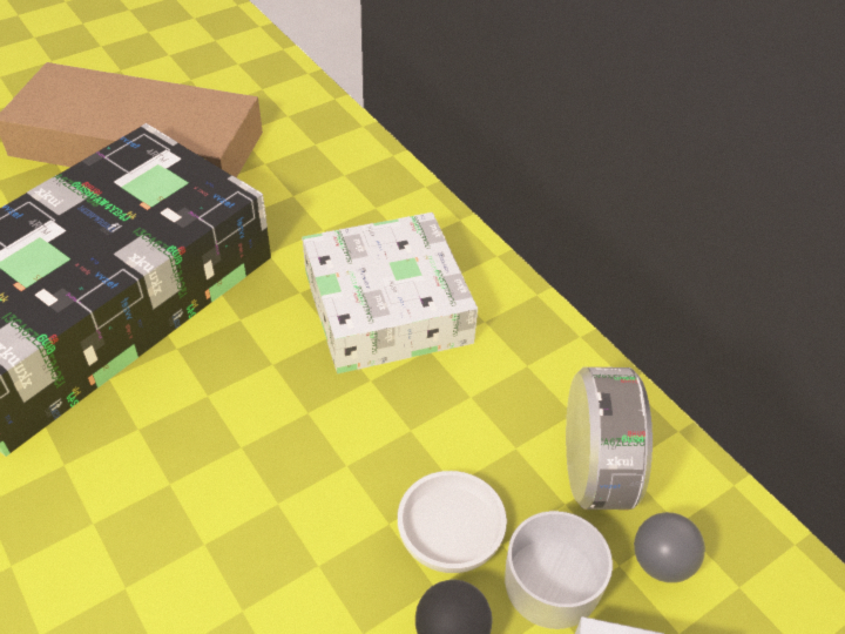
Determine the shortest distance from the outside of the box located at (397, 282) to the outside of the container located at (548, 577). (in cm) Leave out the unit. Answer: 15.6
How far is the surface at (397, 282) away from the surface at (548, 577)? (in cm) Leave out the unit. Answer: 22.4
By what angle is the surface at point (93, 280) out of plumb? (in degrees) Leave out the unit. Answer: 90
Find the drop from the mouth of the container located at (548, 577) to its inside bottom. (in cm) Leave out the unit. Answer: 3.0
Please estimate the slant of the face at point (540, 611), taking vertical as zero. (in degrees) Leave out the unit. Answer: 2
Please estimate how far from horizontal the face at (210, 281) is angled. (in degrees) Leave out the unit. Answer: 90
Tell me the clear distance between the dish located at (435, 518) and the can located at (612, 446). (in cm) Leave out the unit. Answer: 4.3
